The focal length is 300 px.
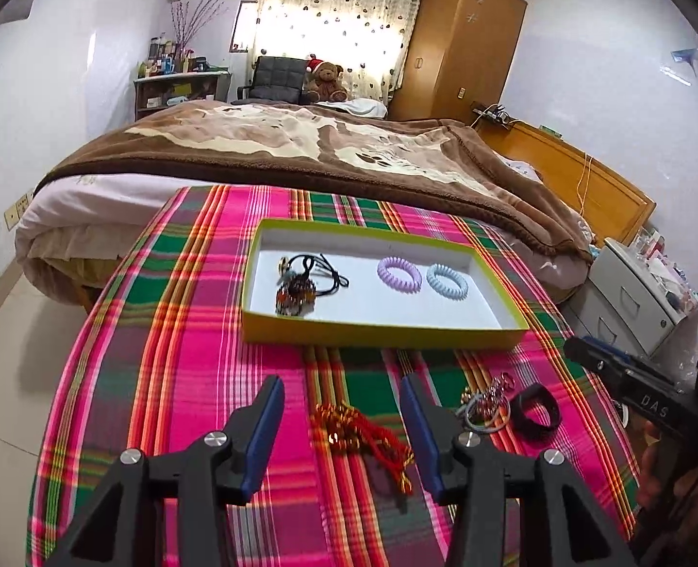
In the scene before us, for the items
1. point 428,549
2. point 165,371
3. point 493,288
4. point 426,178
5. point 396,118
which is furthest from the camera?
point 396,118

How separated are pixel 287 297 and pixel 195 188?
29.5cm

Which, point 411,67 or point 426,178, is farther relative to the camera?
point 411,67

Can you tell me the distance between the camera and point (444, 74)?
1627 millimetres

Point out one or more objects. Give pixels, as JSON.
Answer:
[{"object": "red-and-gold cord", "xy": [360, 432]}, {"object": "purple coil tie", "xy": [400, 273]}, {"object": "blue coil tie", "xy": [447, 281]}]

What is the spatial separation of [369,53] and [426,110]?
90.8 centimetres

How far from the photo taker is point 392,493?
15.5 centimetres

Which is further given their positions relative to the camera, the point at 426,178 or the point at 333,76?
the point at 333,76

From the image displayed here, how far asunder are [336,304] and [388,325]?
68 mm

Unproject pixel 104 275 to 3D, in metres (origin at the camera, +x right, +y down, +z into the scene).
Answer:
(-0.529, -0.030, 0.488)

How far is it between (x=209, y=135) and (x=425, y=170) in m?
0.78

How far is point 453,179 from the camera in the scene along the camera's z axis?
3.390ft

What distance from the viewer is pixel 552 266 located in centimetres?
74.7

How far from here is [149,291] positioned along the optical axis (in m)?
0.23

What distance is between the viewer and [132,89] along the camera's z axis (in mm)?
1446

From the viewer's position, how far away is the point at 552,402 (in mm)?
229

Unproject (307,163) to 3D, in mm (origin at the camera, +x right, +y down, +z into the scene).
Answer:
(-85, -255, 596)

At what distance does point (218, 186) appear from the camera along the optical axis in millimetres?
422
